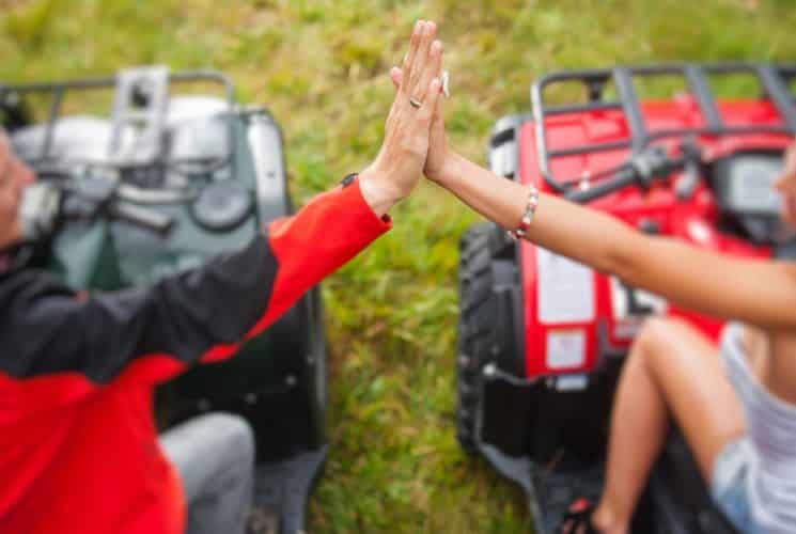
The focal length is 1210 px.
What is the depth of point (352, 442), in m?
2.066
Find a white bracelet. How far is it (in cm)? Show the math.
Location: (527, 215)
Opposite edges: (516, 239), (536, 189)
Span in pixels = sqrt((536 - 516)**2 + (239 - 189)**2) = 54 px
Actual span ~ 5.8 cm
Distance = focal length * actual span / span in pixels = 1210 * 5.8 / 54 = 130.0 cm
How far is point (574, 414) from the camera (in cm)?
184.4
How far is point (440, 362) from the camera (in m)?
2.130
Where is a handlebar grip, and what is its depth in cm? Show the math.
Location: (604, 187)
Opposite edges: (567, 199), (635, 174)
Span in pixels = sqrt((635 - 567)**2 + (199 - 174)**2) = 72 px
Actual span ~ 9.6 cm
Distance = focal length * actual span / span in pixels = 1210 * 9.6 / 72 = 161.3 cm
